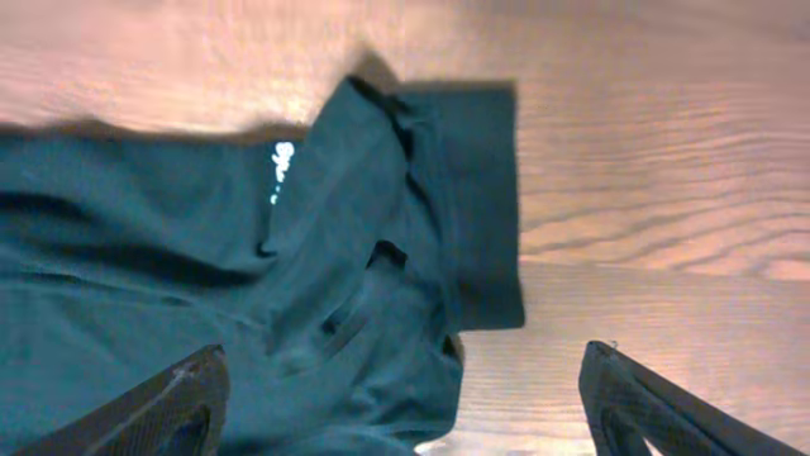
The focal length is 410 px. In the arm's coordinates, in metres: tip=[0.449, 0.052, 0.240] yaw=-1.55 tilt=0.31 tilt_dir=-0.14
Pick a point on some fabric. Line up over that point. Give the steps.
Fabric: pixel (317, 253)
Spot straight below the gripper: (388, 232)
Offset right in the image ≈ -0.057 m
Offset up in the image ≈ -0.017 m
Image right, in the arm's axes = (cos(yaw), sin(yaw)) = (cos(-1.55), sin(-1.55)) = (0.021, -1.000)
Image up, in the arm's axes = (-sin(yaw), cos(yaw)) = (1.000, 0.021)
Move = offset right × image right + offset up × image up = -0.057 × (0.021, -1.000) + (-0.017) × (1.000, 0.021) = (-0.018, 0.057) m
Goal = tip + move = (0.449, 0.052) + (-0.018, 0.057) = (0.431, 0.109) m
Distance to move = √((-0.018)² + 0.057²) = 0.060 m
Lined up before moving (within 0.02 m)? 0.060 ≥ 0.02, so no
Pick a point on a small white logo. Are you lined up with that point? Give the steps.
Small white logo: pixel (285, 151)
Spot straight below the gripper: (388, 232)
Offset right in the image ≈ -0.078 m
Offset up in the image ≈ 0.064 m
Image right, in the arm's axes = (cos(yaw), sin(yaw)) = (cos(-1.55), sin(-1.55)) = (0.021, -1.000)
Image up, in the arm's axes = (-sin(yaw), cos(yaw)) = (1.000, 0.021)
Move = offset right × image right + offset up × image up = -0.078 × (0.021, -1.000) + 0.064 × (1.000, 0.021) = (0.062, 0.079) m
Goal = tip + move = (0.449, 0.052) + (0.062, 0.079) = (0.511, 0.131) m
Distance to move = √(0.062² + 0.079²) = 0.100 m
Lined up (within 0.02 m)? 0.100 ≥ 0.02, so no
